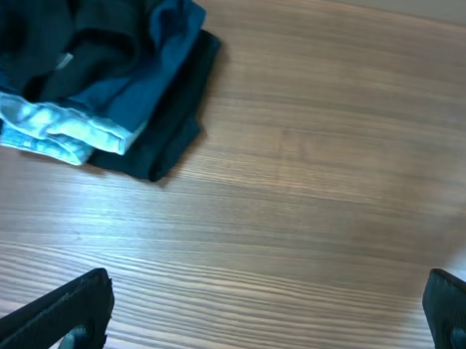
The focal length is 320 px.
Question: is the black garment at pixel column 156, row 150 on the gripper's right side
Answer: no

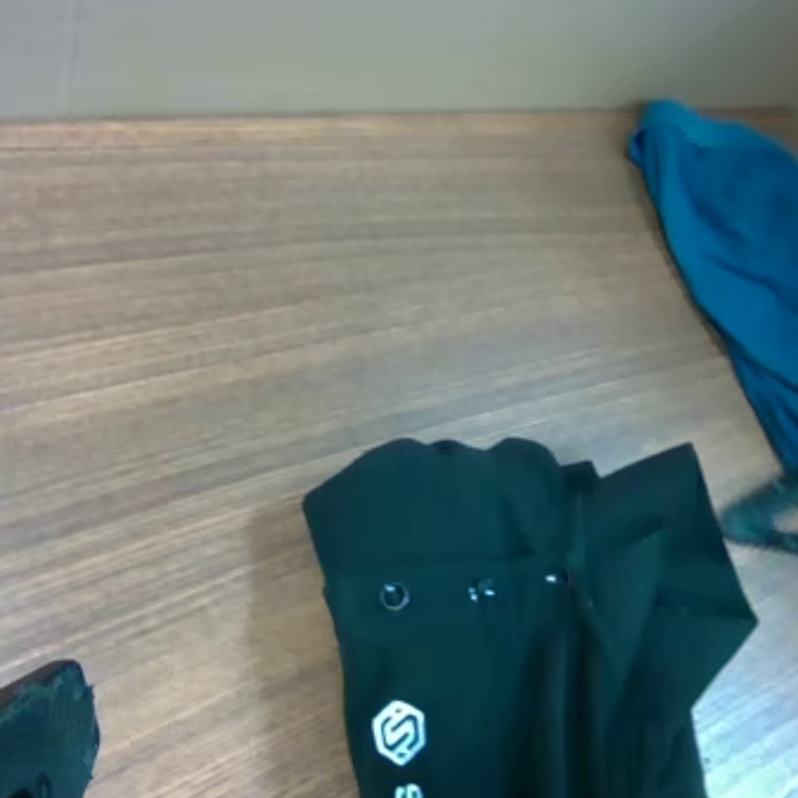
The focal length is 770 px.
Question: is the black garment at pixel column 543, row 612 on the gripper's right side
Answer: yes

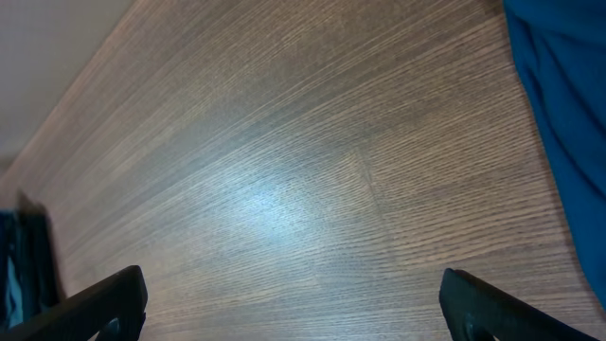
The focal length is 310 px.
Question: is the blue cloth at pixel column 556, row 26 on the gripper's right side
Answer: yes

